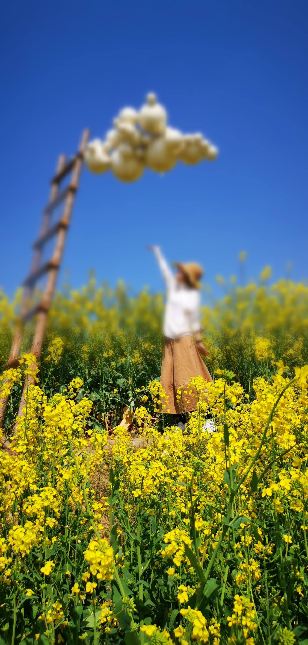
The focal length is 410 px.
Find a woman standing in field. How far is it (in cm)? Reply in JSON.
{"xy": [181, 335], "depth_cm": 437.4}
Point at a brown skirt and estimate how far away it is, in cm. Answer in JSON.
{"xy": [180, 373], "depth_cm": 448.4}
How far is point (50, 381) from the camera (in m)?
5.509
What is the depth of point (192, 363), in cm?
447.4
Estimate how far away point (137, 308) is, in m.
5.645
